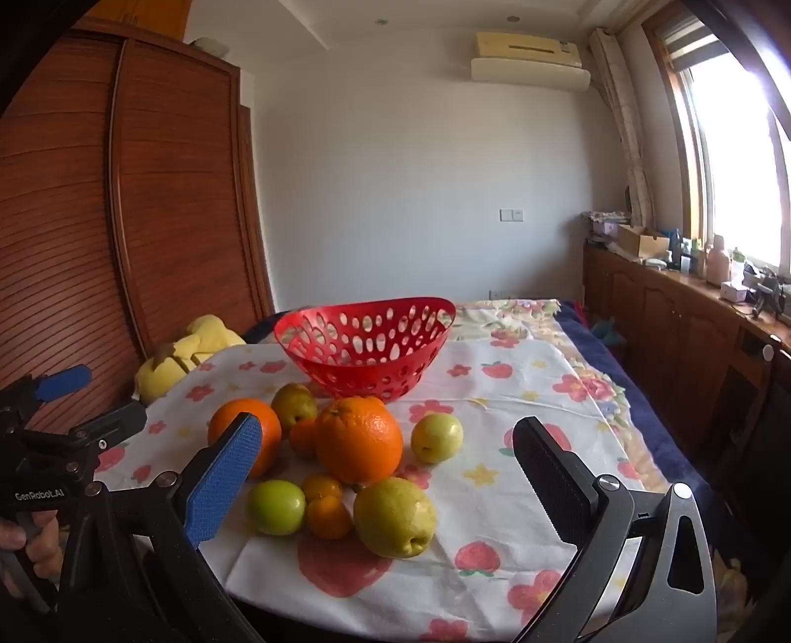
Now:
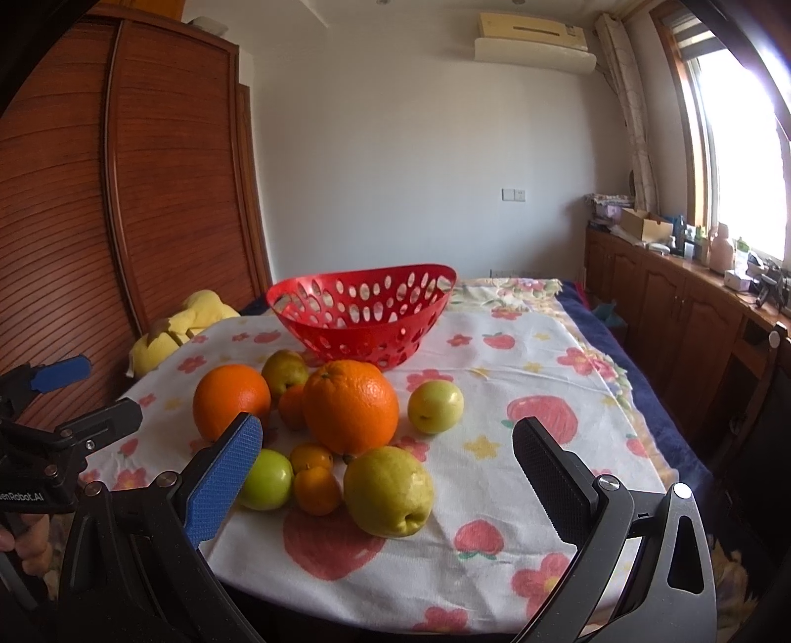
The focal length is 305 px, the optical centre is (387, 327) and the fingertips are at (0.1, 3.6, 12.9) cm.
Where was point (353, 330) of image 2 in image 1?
[359, 367]
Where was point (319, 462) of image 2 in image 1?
[330, 491]
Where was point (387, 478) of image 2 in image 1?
[393, 506]
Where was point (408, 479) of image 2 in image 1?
[413, 507]
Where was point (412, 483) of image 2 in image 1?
[416, 511]
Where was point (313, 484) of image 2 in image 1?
[325, 512]
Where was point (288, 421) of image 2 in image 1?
[299, 451]
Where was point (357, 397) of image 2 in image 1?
[364, 433]
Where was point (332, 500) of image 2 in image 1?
[343, 526]
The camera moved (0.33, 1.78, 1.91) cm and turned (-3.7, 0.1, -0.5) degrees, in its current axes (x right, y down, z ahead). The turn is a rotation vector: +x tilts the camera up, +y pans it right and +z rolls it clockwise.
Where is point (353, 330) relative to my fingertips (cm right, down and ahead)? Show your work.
Same point in image 1: (359, 367)
Lens distortion: small
Corrected for the turn = (359, 367) rotated by (3.7, -0.1, 0.5) degrees = (358, 347)
Disparity in y = 347 - 330 = 17 px
Pixels from centre = 347 - 327 = 20 px
Depth = (focal length · move down - pixels from centre · move ahead) / disparity = (305 · 1.78 - 20 · 1.91) / 17 = (542.9 - 38.2) / 17 = 504.7 / 17 = 29.7 cm
Right of the camera = (x - centre x) · depth / focal length = (353 - 387) · 29.7 / 305 = -3.3 cm
Down from the camera = (y - centre y) · depth / focal length = (330 - 327) · 29.7 / 305 = 0.3 cm
Offset = (right, down, depth) - fingertips = (-3.3, 0.3, 29.7) - (0.1, 3.6, 12.9) = (-3.4, -3.3, 16.8) cm
Between the fingers? no
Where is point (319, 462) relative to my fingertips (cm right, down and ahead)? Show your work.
Same point in image 1: (330, 491)
Lens distortion: too large to triangulate
Depth by eye ≈ 22.0 cm
Right of the camera ≈ -5.4 cm
Down from the camera ≈ 10.7 cm
Offset = (right, down, depth) - fingertips = (-5.4, 10.7, 22.0) - (0.1, 3.6, 12.9) = (-5.5, 7.1, 9.1) cm
Between the fingers? no
